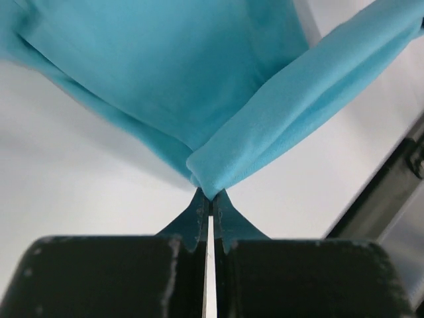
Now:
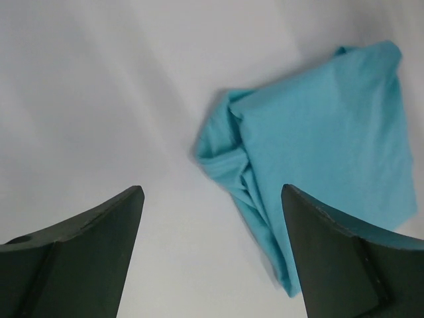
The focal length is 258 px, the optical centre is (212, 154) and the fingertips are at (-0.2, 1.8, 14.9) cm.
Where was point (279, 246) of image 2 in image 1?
[140, 120]
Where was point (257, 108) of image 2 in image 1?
out of view
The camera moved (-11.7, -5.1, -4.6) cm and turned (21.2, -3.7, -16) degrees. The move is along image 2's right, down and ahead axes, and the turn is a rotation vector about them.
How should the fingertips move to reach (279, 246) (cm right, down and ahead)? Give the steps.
In image 1: (140, 120)
Lens distortion: small
Without the rotation = (140, 120) rotated by (-21.2, 3.7, 16) degrees = (156, 199)
Shift in x = 156 - 279 = -123 px
Pixels from centre = 156 - 212 = -56 px
Depth = (focal length * move right - pixels from centre * move ahead) / shift = (258 * (-11.7) - (-56) * (-4.6)) / (-123) = (-3018.6 - 257.6) / (-123) = -3276.2 / (-123) = 26.6 cm
Right of the camera ≈ 7.1 cm
Down from the camera ≈ 9.7 cm
From the fingertips = (right, down, depth) - fingertips = (7.1, 9.7, 26.6) - (-0.2, 1.8, 14.9) = (7.3, 7.9, 11.7) cm
If I closed now, would that point be between the fingertips? no
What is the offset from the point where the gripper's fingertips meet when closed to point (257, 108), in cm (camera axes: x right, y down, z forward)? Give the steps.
In image 1: out of view, so can't triangulate
Depth by eye ≈ 24.1 cm
Right of the camera = (x - centre x) * depth / focal length = (257 - 212) * 24.1 / 258 = 4.2 cm
Down from the camera = (y - centre y) * depth / focal length = (108 - 154) * 24.1 / 258 = -4.3 cm
From the fingertips = (right, down, depth) - fingertips = (4.2, -4.3, 24.1) - (-0.2, 1.8, 14.9) = (4.4, -6.1, 9.2) cm
If I closed now, would that point be between the fingertips? no
